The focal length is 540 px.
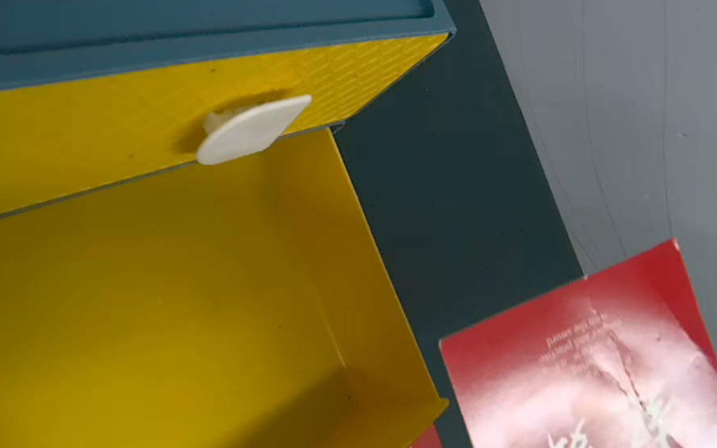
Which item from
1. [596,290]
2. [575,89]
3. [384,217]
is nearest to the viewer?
[596,290]

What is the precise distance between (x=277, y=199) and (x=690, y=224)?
55.8 centimetres

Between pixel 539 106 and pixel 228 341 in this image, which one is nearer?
pixel 228 341

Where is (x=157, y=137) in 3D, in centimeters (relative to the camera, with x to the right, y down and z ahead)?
(-6.0, -2.4, 16.2)

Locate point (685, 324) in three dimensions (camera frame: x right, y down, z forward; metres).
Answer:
(0.135, 0.039, 0.221)

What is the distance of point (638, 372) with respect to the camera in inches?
8.47

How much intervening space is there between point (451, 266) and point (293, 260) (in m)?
0.243

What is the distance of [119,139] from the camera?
0.150 metres

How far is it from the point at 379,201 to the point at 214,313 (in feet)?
0.780

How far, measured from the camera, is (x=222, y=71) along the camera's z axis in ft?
0.471

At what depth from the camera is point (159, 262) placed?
10.39 inches

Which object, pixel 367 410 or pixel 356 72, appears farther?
pixel 367 410

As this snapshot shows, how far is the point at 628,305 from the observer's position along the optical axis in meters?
0.218

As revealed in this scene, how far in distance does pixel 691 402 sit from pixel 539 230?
0.452 m

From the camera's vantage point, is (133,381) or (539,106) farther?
(539,106)

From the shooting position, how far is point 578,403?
0.685 feet

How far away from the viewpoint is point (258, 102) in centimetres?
18.1

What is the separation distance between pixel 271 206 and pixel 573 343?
18.0 centimetres

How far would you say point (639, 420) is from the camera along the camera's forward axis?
212mm

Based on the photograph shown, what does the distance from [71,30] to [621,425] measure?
8.70 inches

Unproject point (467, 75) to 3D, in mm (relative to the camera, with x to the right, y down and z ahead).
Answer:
(135, -170, 666)

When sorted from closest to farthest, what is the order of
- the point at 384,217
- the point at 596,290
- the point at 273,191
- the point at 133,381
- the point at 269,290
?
the point at 596,290 < the point at 133,381 < the point at 269,290 < the point at 273,191 < the point at 384,217

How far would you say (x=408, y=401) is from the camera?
29.2cm
